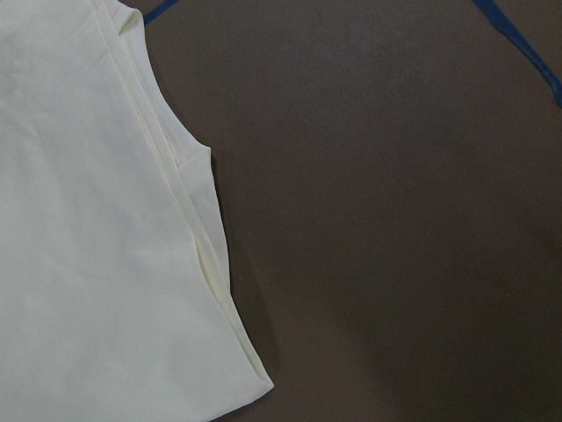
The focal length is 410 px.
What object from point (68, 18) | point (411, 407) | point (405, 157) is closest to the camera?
point (411, 407)

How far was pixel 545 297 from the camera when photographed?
22.6 centimetres

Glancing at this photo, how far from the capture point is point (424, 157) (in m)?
0.26

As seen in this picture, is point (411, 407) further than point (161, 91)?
No

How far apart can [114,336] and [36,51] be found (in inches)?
11.99

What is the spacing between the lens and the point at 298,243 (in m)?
0.28

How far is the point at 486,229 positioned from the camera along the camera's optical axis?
0.24 metres

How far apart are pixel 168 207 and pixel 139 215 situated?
2.8cm

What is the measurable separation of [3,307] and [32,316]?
0.04m

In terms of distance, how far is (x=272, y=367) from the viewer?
0.884ft

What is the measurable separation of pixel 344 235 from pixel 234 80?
15.4cm

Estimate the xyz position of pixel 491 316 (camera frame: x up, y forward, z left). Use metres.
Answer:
(-0.061, 0.234, -0.121)

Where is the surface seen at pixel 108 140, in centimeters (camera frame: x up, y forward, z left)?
(6.1, 35.4, 15.1)

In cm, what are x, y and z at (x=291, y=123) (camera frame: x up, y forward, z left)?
(6.4, 30.2, -0.7)

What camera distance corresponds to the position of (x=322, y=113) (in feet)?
0.97

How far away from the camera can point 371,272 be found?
0.26 meters

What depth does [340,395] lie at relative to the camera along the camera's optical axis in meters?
0.25

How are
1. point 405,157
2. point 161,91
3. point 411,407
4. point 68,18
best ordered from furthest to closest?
point 68,18, point 161,91, point 405,157, point 411,407

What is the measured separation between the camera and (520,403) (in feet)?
0.72

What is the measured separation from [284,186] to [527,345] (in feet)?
0.58

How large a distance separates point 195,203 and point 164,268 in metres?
0.06

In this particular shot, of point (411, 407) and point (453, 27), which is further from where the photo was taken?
point (453, 27)

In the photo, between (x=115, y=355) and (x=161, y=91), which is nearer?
(x=115, y=355)
